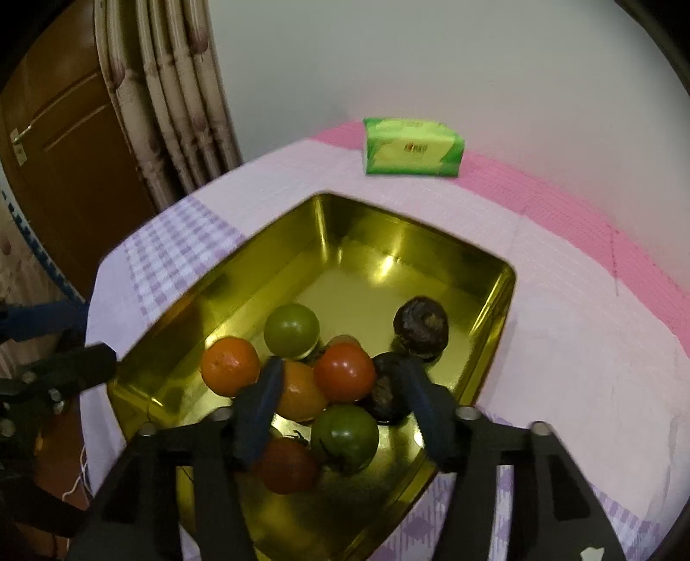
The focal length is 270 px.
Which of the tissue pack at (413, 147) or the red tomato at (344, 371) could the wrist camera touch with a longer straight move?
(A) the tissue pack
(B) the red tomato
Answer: (A)
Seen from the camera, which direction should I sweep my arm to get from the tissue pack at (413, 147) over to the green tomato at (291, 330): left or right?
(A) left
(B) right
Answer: (A)
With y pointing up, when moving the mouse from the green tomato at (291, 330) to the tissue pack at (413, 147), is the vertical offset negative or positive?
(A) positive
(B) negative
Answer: (A)
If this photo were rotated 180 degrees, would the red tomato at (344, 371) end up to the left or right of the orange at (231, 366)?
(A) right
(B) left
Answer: (B)
